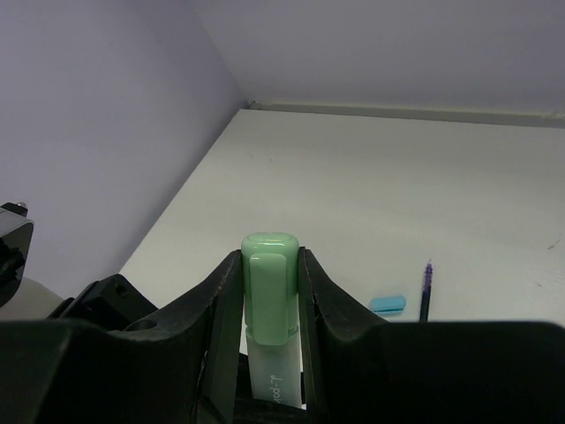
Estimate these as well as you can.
The picture puts the surface at [267, 71] at a depth of seventy-six centimetres.
Measured point to point, the surface at [492, 232] and the surface at [267, 71] are fifty-six centimetres apart.
With the surface at [454, 317] set to zero depth, the surface at [394, 171] sits at fifteen centimetres.
The camera is separated from the surface at [492, 232] by forty-four centimetres.
The range from the camera to the surface at [184, 284] is fifty-nine centimetres.
The Euclidean distance from the surface at [184, 284] to the surface at [295, 47] measures forty-nine centimetres.
